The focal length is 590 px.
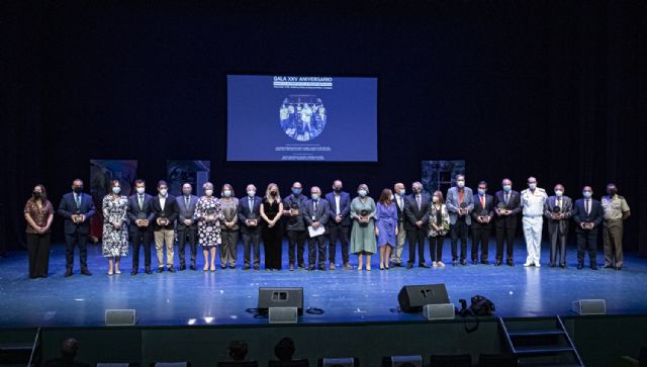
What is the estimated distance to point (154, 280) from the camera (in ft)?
30.2

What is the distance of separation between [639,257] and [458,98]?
5570 mm

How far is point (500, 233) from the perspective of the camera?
35.2 feet

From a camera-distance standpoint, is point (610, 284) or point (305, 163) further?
point (305, 163)

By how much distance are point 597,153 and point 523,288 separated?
249 inches

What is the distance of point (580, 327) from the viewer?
21.4ft

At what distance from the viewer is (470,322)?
20.9 ft

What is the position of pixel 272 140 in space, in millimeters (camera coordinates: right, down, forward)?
(-1212, -1032, 14039)

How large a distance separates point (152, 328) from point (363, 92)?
942 centimetres

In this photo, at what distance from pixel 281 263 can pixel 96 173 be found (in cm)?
581

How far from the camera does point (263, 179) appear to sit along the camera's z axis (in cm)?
1435

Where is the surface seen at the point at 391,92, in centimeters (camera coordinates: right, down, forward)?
(169, -225, 1465)

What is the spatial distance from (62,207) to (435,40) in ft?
31.1

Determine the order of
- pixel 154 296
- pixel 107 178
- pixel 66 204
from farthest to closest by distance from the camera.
pixel 107 178 > pixel 66 204 > pixel 154 296

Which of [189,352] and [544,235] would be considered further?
[544,235]

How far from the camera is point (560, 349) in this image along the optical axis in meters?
6.23

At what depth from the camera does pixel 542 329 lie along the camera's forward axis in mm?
6480

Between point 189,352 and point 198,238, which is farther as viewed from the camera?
point 198,238

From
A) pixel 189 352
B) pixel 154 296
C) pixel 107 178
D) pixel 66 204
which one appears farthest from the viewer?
pixel 107 178

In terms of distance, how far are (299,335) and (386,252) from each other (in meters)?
4.35

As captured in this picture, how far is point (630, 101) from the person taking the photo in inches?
492

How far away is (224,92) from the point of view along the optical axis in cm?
1411

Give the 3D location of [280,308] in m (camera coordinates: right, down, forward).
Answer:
(-0.45, 1.33, 6.25)
